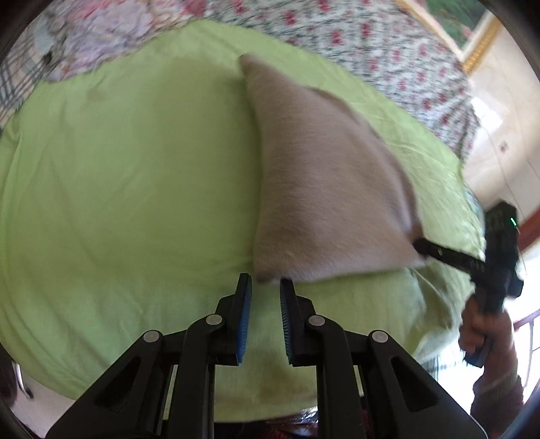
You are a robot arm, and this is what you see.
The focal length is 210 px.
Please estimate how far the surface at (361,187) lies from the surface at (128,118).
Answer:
25.5 centimeters
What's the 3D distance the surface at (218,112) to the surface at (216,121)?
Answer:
2.1 centimeters
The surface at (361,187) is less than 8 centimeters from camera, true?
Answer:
No
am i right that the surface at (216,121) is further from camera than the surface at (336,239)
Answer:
Yes
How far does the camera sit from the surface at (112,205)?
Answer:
12.7 centimeters
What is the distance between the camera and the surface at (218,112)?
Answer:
22.7 centimeters
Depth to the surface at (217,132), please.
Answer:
20.8 centimeters
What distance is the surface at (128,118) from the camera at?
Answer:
17.2 centimeters
